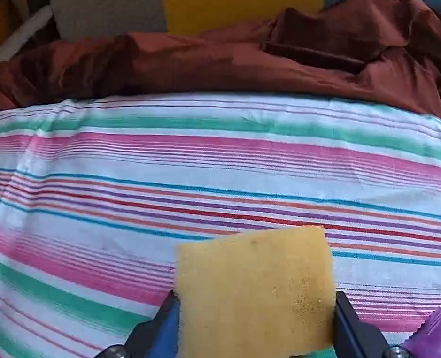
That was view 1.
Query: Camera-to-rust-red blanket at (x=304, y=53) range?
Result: 26.9cm
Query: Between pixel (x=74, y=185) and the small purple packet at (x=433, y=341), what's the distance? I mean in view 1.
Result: 23.2cm
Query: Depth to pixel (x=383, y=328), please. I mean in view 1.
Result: 11.2cm
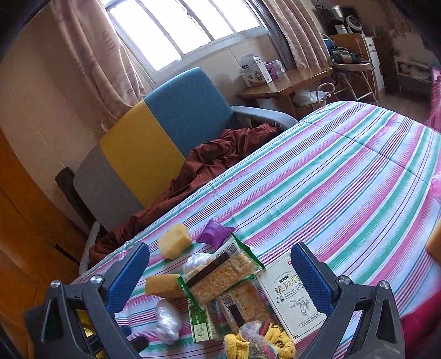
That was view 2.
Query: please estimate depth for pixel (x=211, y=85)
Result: 80.7cm
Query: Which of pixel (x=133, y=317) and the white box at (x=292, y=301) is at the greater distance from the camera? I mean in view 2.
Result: pixel (x=133, y=317)
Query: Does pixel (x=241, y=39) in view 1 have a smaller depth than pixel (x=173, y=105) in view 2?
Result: yes
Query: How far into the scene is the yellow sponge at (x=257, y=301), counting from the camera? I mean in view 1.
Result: 10.0cm
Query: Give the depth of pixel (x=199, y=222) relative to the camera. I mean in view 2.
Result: 36.7cm
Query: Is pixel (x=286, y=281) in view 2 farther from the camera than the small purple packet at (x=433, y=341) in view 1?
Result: yes
